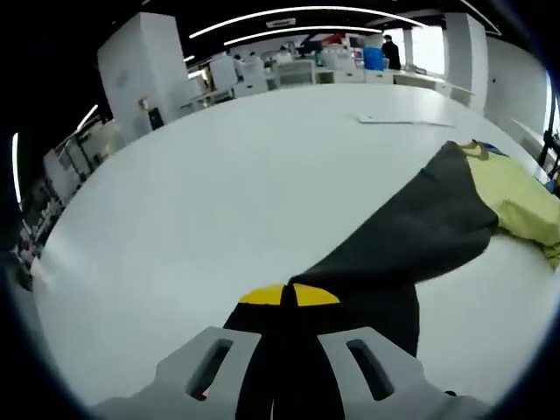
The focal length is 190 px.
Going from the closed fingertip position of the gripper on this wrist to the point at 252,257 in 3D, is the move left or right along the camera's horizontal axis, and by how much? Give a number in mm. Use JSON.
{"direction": "left", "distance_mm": 28}

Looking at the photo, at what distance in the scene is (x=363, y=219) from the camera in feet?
0.542

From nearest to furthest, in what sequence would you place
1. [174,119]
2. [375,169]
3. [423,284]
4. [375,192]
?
[423,284]
[375,192]
[375,169]
[174,119]

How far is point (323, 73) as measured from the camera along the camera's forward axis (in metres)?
1.892

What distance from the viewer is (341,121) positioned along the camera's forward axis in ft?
1.142

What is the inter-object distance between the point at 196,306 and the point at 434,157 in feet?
1.160

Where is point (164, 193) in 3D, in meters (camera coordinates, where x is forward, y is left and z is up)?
(0.264, 0.206, 0.022)

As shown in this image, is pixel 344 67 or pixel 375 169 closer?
pixel 375 169

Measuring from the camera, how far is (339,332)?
6.1 centimetres

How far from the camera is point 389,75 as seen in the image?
168.6 cm

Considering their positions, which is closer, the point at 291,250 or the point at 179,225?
the point at 291,250

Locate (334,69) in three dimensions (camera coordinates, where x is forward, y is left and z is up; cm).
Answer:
(174.0, -56.5, 164.6)

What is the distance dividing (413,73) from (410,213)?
4.281 meters

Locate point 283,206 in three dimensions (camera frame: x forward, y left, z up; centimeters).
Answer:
(19.4, 0.4, 0.0)

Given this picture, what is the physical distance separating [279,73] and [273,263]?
7.271 feet

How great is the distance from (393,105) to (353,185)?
1.378ft

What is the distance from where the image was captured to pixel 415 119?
332 millimetres

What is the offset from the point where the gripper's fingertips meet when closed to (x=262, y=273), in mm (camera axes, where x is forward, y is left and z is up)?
(19, 18, -4)

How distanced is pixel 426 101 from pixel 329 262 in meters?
0.759

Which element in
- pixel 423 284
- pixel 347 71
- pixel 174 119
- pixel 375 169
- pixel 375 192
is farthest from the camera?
pixel 174 119

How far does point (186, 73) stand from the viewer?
214.6cm

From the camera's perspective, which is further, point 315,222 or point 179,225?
point 179,225

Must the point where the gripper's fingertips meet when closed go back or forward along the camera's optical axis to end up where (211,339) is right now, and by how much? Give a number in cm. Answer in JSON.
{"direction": "back", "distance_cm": 7.1}

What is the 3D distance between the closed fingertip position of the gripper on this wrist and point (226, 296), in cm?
5.2

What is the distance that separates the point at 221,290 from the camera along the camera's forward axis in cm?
13.6

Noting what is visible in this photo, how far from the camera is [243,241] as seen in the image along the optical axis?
171mm

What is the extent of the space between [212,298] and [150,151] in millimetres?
617
